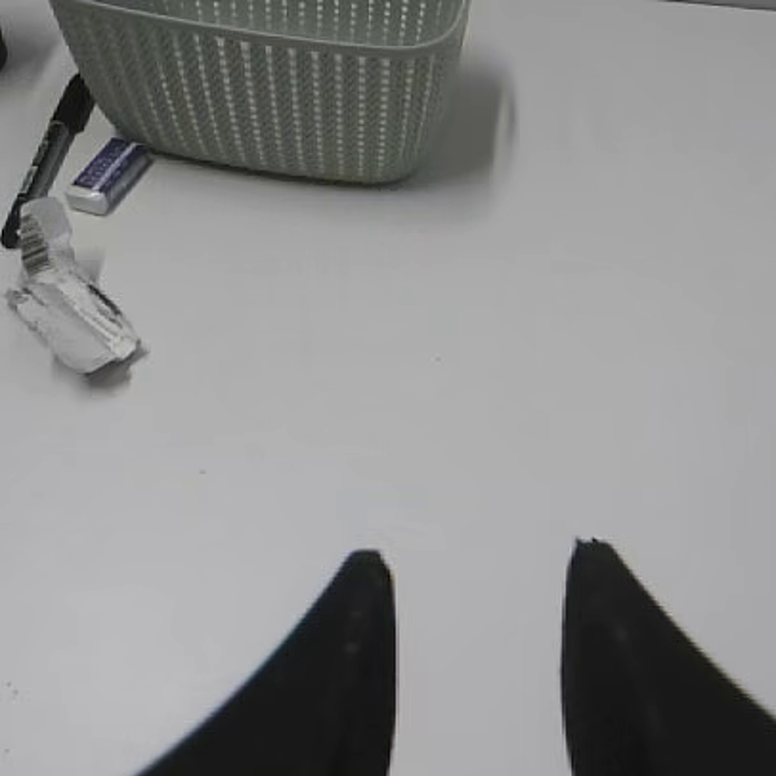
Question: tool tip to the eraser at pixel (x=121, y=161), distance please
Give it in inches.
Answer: 17.6 inches

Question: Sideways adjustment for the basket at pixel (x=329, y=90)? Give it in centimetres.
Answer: Left 6.8 centimetres

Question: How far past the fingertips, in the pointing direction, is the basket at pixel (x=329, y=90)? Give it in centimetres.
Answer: 38.4 centimetres

